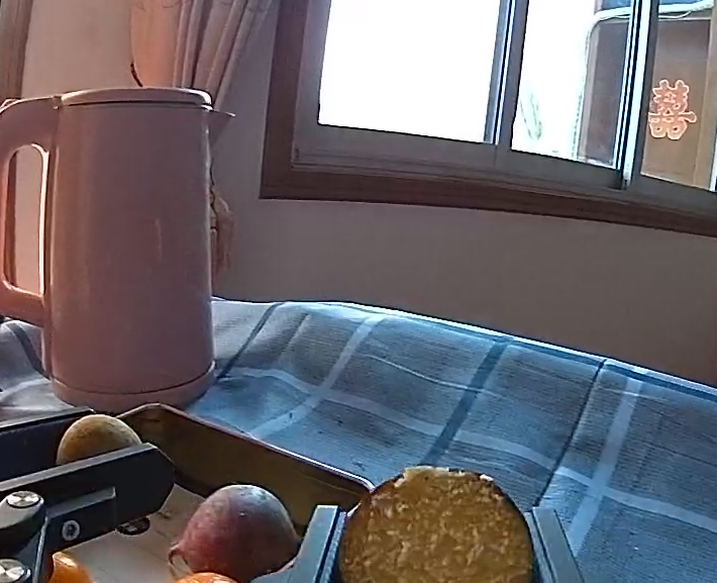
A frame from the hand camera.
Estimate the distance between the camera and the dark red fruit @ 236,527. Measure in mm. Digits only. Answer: 230
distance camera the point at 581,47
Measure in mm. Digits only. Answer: 1630
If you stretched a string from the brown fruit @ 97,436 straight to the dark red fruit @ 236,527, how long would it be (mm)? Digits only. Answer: 97
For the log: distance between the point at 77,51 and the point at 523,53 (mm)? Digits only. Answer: 1065
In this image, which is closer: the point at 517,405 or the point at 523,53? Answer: point at 517,405
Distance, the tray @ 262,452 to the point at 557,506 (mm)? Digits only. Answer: 164
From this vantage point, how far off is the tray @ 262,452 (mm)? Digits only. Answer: 296
